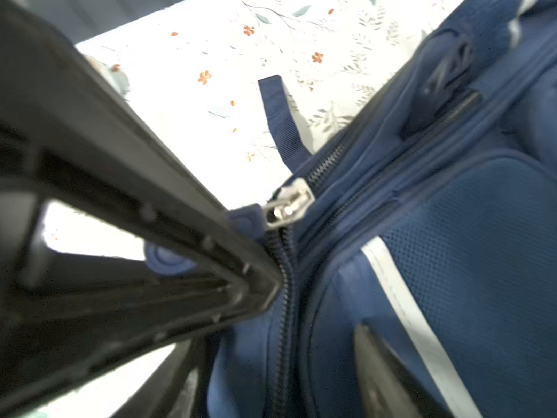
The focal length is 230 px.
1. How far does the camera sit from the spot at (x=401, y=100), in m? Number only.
0.095
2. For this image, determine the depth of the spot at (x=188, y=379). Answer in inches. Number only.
3.1
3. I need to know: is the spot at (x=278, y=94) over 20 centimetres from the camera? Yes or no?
yes
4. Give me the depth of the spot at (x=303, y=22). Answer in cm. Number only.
26.4
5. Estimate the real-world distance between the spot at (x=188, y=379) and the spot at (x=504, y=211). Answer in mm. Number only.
147
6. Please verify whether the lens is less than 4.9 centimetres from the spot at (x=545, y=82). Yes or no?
no
